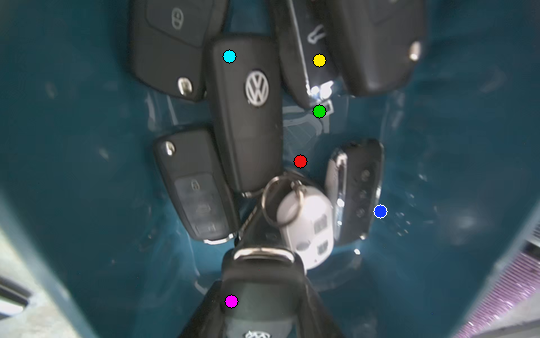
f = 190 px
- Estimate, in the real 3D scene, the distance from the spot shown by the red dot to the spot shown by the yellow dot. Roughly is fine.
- 5 cm
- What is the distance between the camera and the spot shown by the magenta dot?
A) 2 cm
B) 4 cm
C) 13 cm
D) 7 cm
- D) 7 cm
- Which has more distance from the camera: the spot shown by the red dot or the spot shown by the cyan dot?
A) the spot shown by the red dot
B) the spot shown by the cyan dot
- A) the spot shown by the red dot
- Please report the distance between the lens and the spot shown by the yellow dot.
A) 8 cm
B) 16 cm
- A) 8 cm
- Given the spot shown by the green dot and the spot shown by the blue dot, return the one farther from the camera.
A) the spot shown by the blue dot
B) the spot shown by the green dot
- A) the spot shown by the blue dot
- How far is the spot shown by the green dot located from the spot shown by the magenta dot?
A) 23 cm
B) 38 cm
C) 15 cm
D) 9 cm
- D) 9 cm
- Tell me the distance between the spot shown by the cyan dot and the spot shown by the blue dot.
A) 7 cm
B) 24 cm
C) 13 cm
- C) 13 cm
